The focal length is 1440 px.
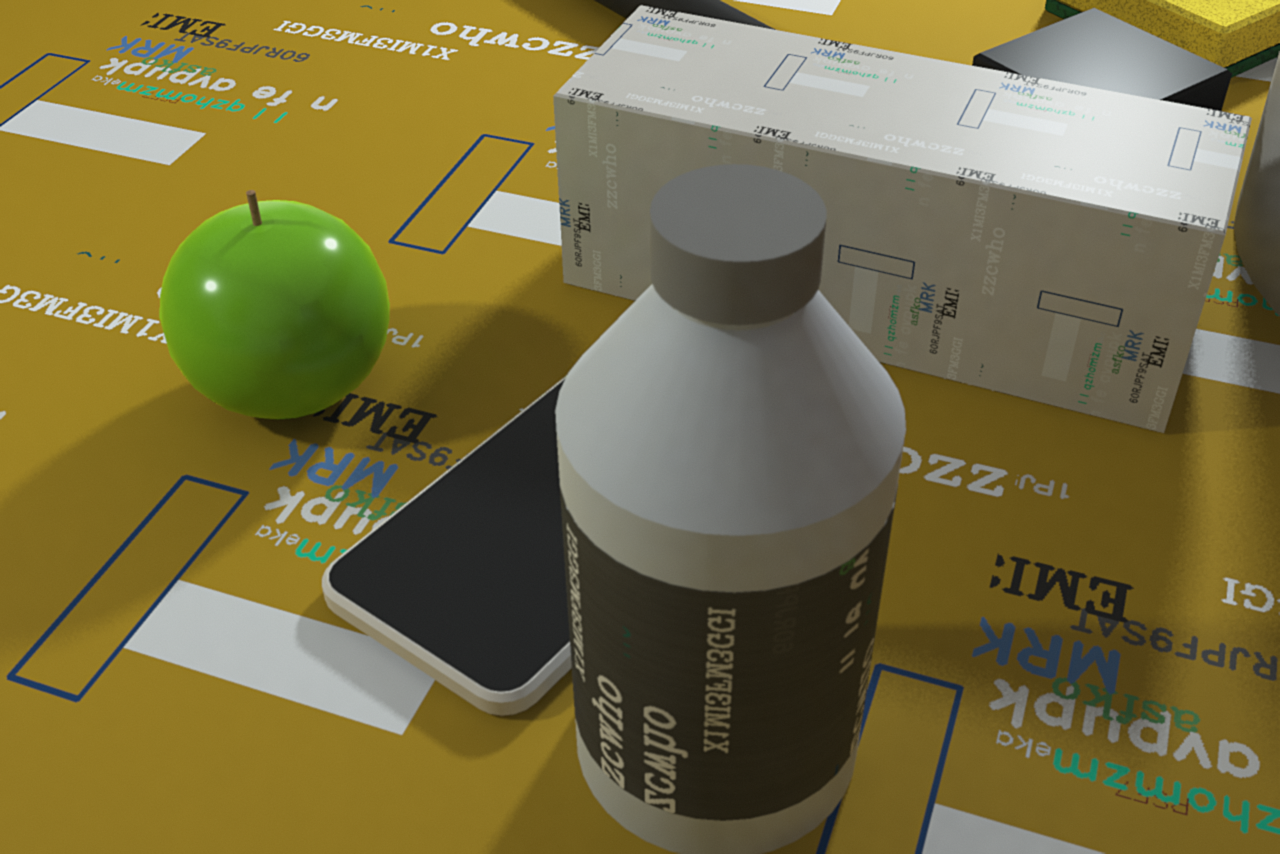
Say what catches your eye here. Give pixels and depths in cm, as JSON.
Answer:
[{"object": "box", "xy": [923, 200], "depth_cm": 40.3}]

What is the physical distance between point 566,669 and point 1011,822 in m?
0.110

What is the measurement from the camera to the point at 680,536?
252 mm

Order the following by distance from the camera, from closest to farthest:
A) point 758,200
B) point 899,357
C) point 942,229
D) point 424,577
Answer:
point 758,200, point 424,577, point 942,229, point 899,357

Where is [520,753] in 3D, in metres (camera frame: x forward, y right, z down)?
(0.339, -0.028, 0.077)

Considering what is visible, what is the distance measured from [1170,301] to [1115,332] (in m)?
0.018

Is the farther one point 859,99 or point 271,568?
point 859,99

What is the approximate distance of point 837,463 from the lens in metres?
0.253

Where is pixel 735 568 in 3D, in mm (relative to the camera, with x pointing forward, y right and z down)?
(255, 17, 25)

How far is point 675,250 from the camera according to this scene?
23.7 cm

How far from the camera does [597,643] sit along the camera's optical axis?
28.8 cm

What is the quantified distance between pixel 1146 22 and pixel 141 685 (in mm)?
462

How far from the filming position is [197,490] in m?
0.406

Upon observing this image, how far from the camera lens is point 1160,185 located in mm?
390

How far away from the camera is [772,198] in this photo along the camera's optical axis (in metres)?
0.247

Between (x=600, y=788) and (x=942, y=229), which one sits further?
(x=942, y=229)

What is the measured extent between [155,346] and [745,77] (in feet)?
0.668

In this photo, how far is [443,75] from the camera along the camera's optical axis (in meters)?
0.588
